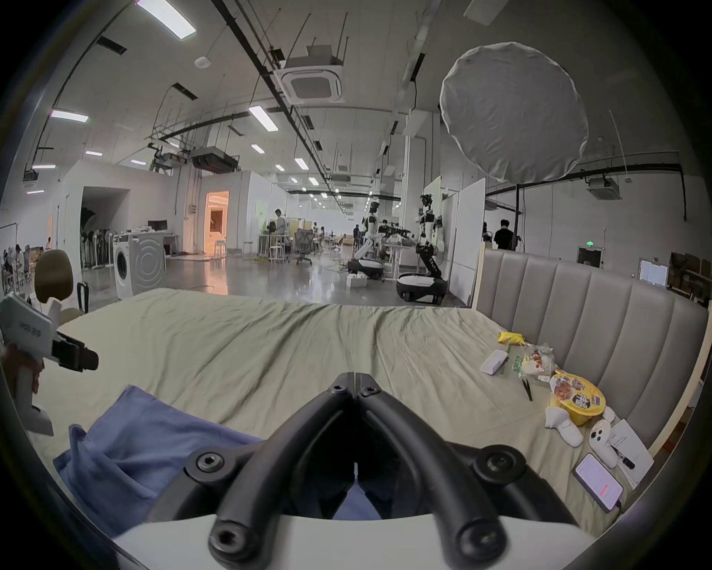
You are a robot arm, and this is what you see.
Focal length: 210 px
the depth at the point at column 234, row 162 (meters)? 5.758 meters
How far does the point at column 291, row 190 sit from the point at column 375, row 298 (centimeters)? 585.5 centimeters
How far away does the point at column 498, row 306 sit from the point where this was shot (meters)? 0.855 meters
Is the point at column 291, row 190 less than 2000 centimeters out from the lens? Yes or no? yes
